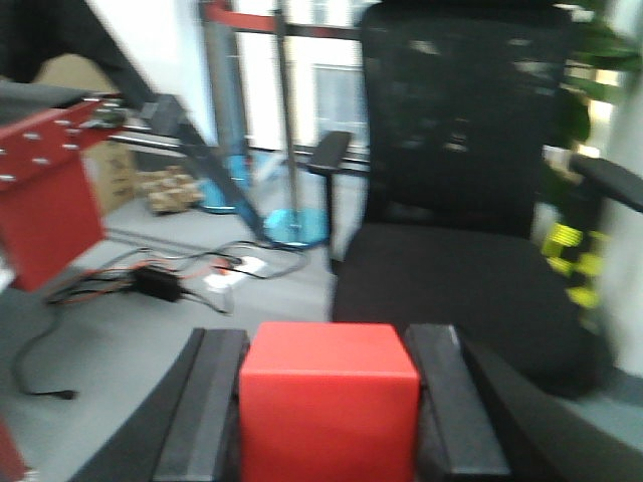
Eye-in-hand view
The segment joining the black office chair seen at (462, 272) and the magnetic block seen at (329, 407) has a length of 1.06 m.
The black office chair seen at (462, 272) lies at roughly 1.10 m from the camera.
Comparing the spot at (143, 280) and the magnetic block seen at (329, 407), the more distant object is the spot at (143, 280).
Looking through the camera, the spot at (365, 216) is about 1.34 m away.
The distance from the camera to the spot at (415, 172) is 1.28 m.
